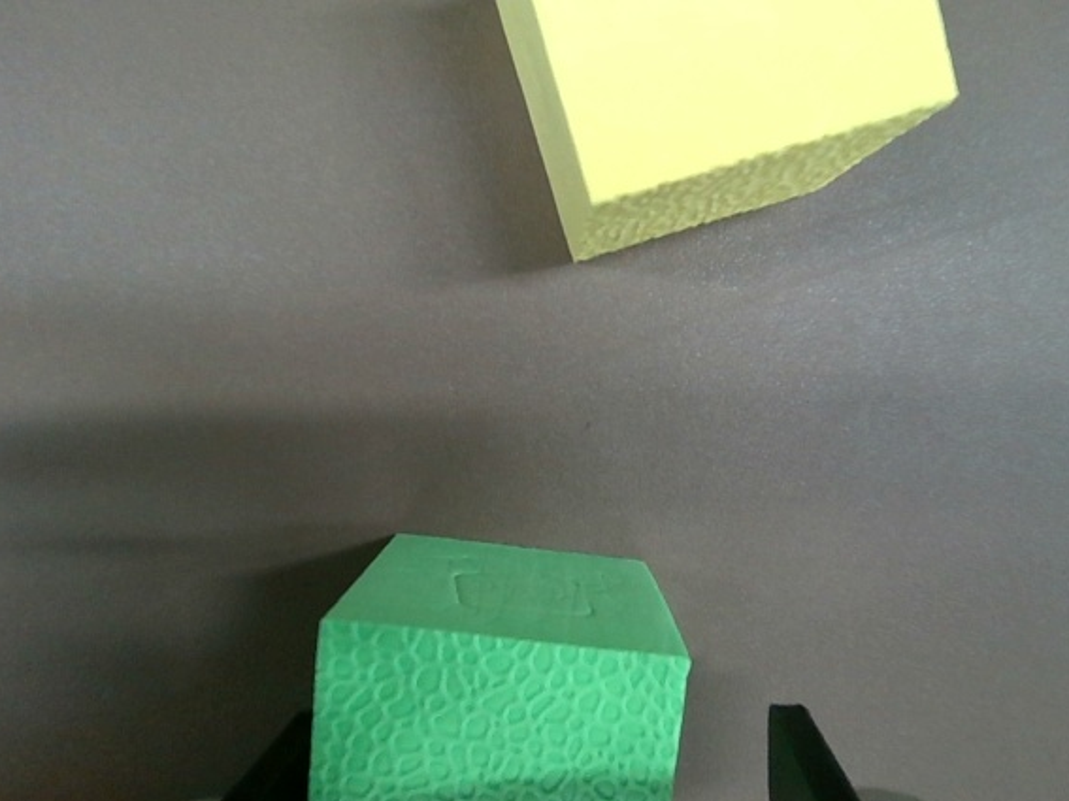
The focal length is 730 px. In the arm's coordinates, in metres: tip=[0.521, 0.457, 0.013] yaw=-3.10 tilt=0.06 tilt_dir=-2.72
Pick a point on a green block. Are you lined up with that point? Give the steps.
Green block: pixel (496, 743)
Where the gripper would land: (553, 720)
Gap right in the picture ≈ -0.009 m
Gap up in the picture ≈ 0.019 m (measured in the arm's xy plane; from this camera angle, the point appears below the landing spot)
Picture right, in the arm's axes = (cos(yaw), sin(yaw)) = (cos(-3.10), sin(-3.10)) = (-0.999, -0.042)
Picture up, in the arm's axes = (-sin(yaw), cos(yaw)) = (0.042, -0.999)
Move = gap right × picture right + gap up × picture up = -0.009 × (-0.999, -0.042) + 0.019 × (0.042, -0.999) = (0.010, -0.019) m
Goal = tip + move = (0.521, 0.457) + (0.010, -0.019) = (0.531, 0.438) m
Distance to move = √(0.010² + (-0.019)²) = 0.021 m
Lined up (within 0.02 m)? 0.021 ≥ 0.02, so no
